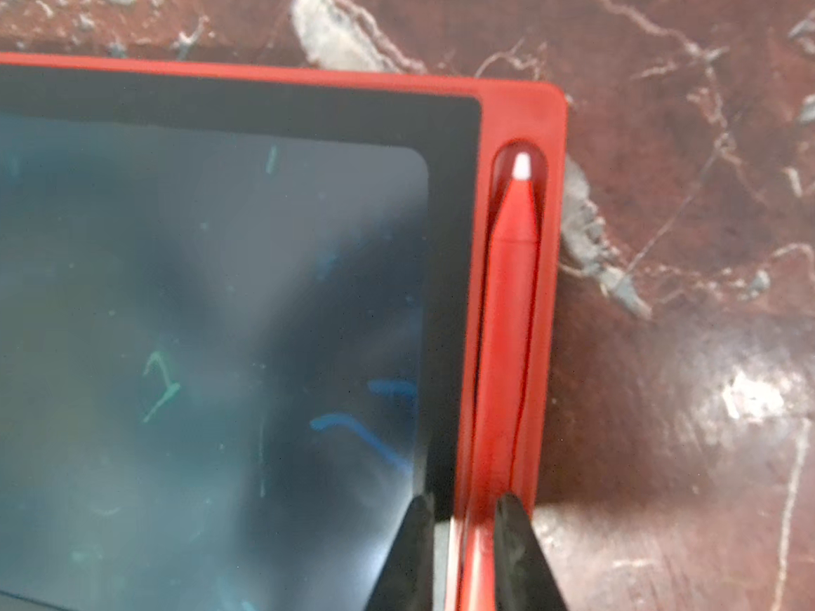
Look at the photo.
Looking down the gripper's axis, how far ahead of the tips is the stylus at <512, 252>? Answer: 1.6 cm forward.
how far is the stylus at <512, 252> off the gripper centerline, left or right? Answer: Estimate: 0.9 cm right.
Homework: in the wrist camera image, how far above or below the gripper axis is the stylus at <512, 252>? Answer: 4.8 cm up relative to the gripper axis.
